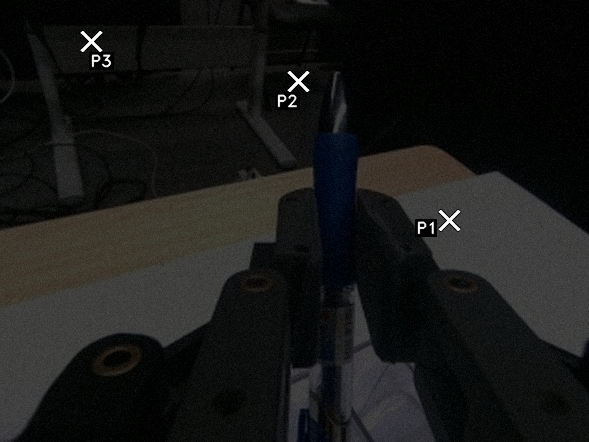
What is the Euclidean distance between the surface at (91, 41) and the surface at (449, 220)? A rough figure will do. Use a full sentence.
The 3D distance between the surface at (91, 41) and the surface at (449, 220) comes to 1.4 m.
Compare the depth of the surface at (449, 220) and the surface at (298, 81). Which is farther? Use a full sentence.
Looking at the surface at (449, 220) and the surface at (298, 81), the one further back is the surface at (298, 81).
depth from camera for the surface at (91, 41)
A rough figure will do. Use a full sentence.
Relative to the camera, the surface at (91, 41) sits at a depth of 1.3 m.
